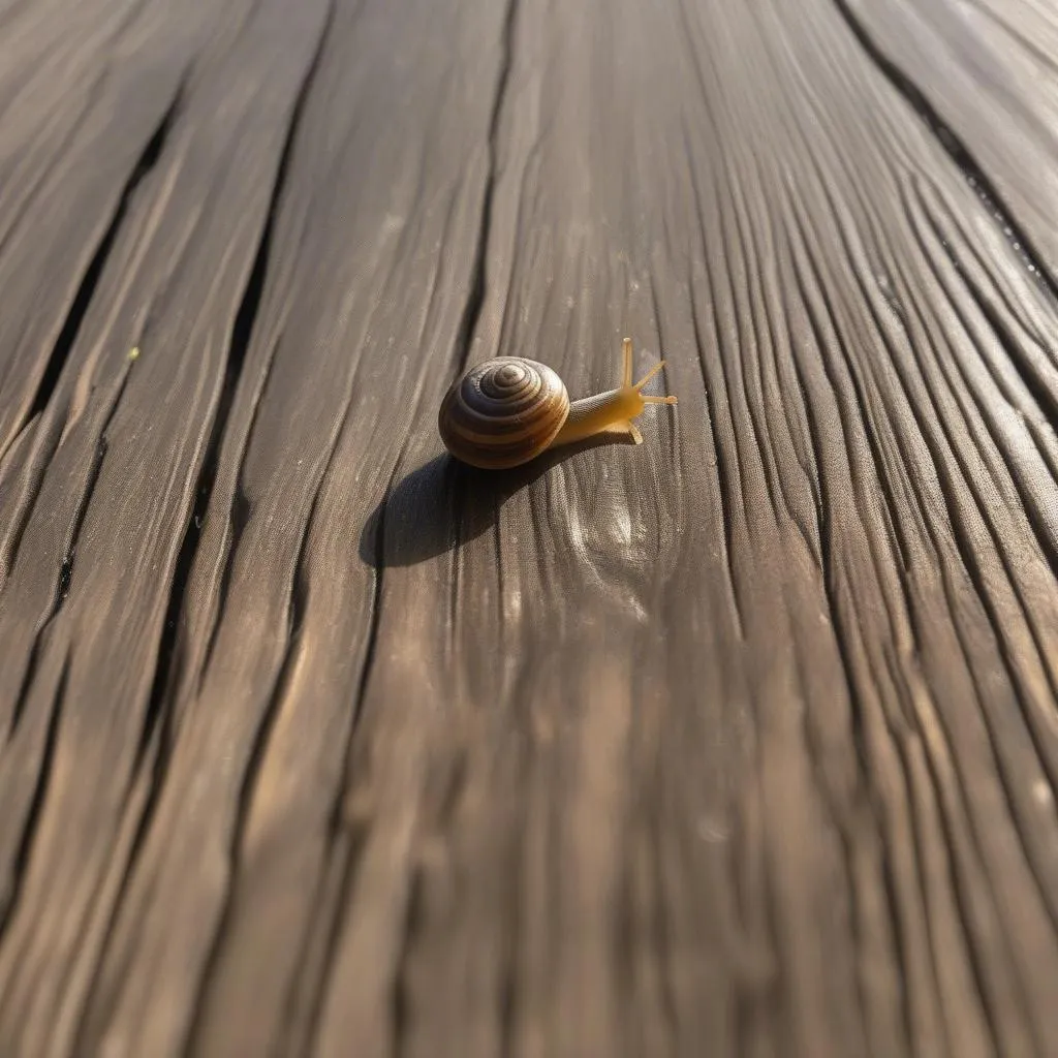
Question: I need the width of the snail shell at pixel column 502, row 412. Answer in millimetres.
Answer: Around 19 mm.

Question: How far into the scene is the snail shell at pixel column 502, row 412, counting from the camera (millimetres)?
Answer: Around 189 mm.

